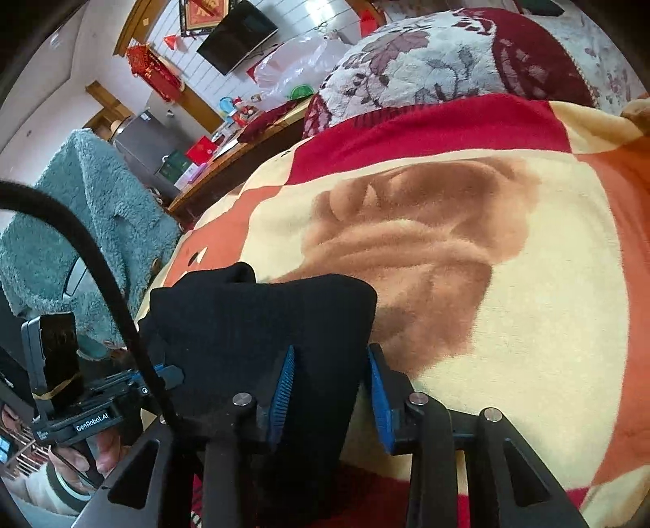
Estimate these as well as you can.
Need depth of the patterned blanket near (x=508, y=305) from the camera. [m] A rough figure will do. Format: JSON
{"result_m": 0.10}
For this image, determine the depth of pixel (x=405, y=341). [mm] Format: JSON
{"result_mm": 119}
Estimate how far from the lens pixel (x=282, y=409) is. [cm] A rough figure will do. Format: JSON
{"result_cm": 8}
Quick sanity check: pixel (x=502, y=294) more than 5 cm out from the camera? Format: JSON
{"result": true}
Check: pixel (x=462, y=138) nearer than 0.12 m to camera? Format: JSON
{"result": false}
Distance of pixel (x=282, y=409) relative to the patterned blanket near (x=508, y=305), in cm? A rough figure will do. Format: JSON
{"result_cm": 11}
